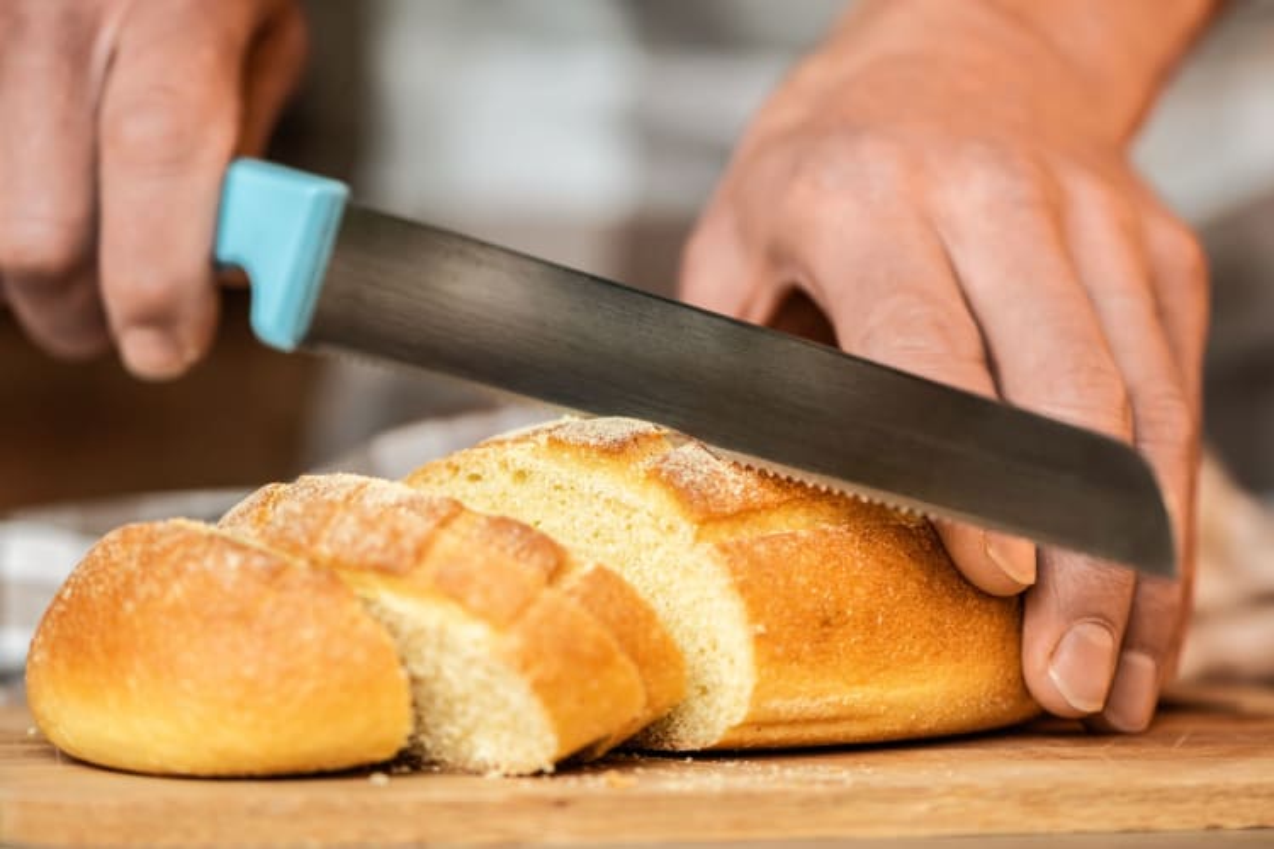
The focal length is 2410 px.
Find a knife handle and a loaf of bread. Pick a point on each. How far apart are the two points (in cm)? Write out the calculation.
Knife handle: pixel (279, 241), depth ≈ 52.2 cm
Loaf of bread: pixel (517, 617), depth ≈ 49.3 cm
Difference across the image ≈ 9.5 cm
Depth difference = 52.2 − 49.3 = 2.9 cm
Total distance = √(difference across the image² + depth difference²) = √(9.5² + 2.9²) = 9.9 cm
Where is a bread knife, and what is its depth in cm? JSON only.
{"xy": [676, 371], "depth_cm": 52.2}
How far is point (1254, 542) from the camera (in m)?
0.783
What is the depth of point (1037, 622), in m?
0.571
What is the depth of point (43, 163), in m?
0.617
